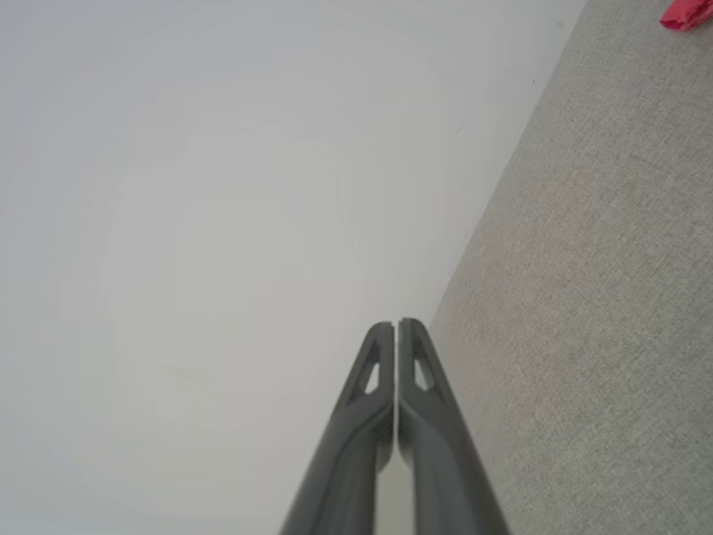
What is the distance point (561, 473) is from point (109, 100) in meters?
0.619

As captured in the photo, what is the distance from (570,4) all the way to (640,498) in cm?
56.6

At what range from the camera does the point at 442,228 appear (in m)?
0.646

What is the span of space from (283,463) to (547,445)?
2.352 ft

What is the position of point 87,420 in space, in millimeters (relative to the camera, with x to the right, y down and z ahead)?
(-460, 263, 777)

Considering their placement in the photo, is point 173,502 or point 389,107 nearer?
point 389,107

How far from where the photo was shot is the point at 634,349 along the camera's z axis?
0.579ft

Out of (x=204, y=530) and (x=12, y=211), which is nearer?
(x=12, y=211)

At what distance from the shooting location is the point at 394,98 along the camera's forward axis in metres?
0.578

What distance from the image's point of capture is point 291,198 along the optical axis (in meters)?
0.629

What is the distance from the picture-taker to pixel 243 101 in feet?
1.892

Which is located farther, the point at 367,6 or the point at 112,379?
the point at 112,379

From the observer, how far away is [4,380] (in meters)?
0.737

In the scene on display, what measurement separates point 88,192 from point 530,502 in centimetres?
63.3

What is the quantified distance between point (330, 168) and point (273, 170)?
2.97 inches

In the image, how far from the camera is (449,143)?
23.54 inches

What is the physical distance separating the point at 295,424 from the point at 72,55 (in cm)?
61.9

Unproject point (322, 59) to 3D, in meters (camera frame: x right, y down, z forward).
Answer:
(-0.041, -0.253, 0.561)

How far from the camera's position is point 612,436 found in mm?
175

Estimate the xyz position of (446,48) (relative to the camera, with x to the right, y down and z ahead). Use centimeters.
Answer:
(11.1, -26.8, 55.3)

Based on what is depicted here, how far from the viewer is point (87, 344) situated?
0.712m
